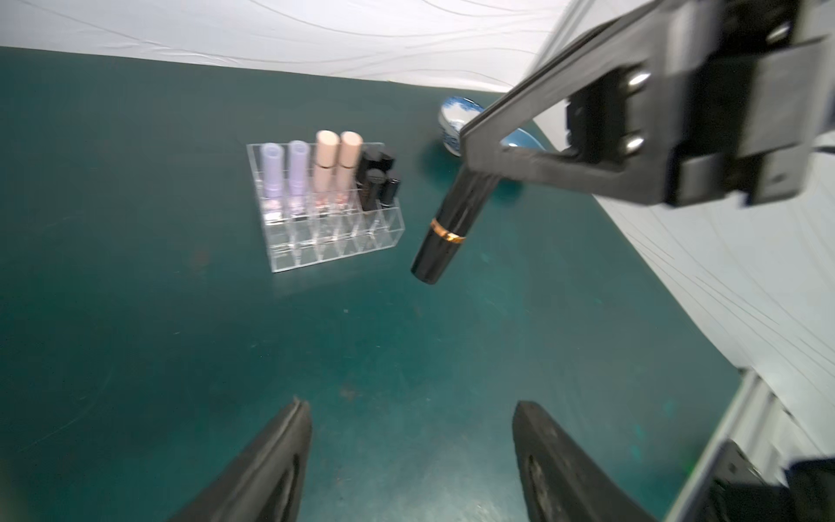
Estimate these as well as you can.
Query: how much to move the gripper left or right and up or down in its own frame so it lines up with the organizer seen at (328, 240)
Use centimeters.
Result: Go 9.5 centimeters left and 5.0 centimeters down.
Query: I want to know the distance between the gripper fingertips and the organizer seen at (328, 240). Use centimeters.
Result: Distance is 26.4 centimeters.
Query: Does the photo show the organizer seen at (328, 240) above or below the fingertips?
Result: The organizer seen at (328, 240) appears above the fingertips in the photo.
